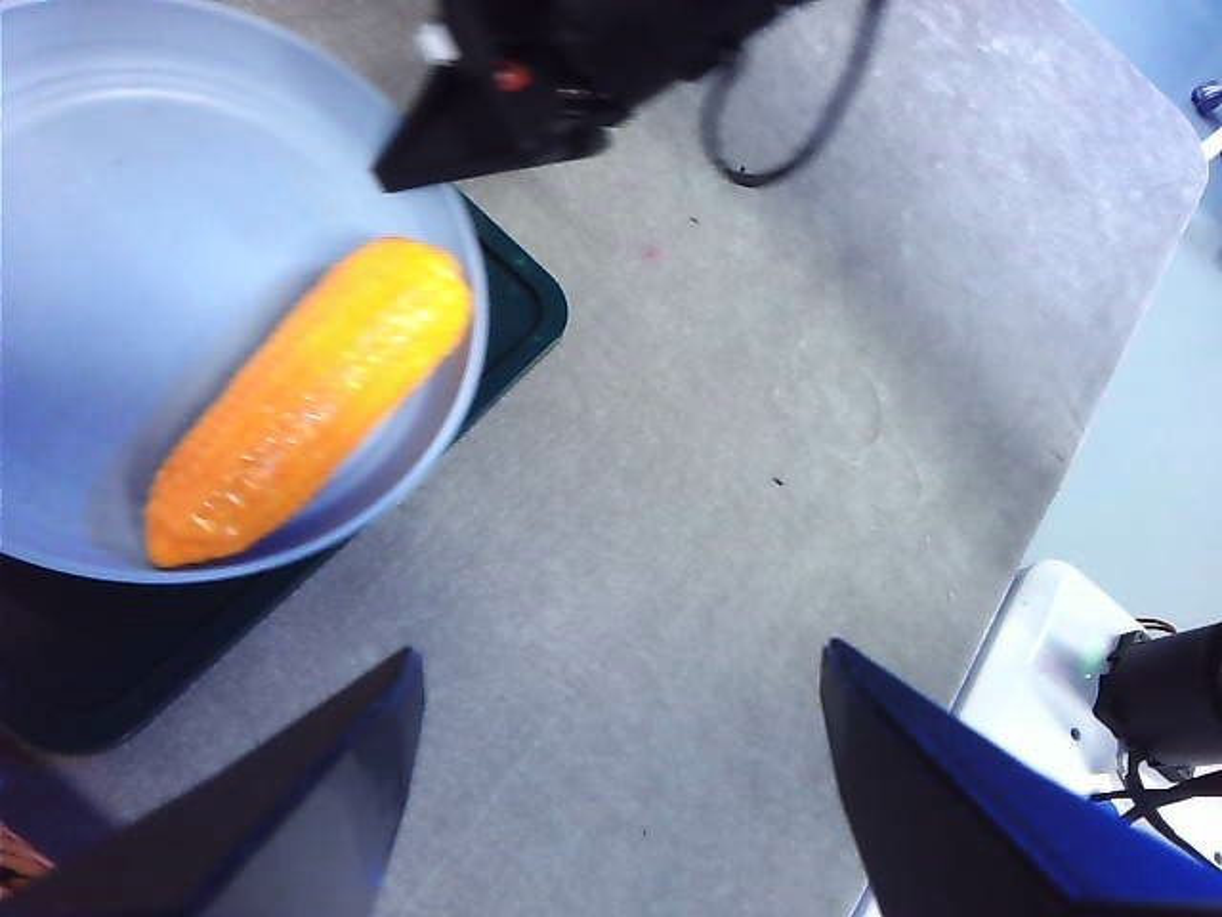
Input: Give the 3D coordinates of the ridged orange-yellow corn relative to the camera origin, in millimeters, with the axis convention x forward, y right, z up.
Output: (296, -82, 49)
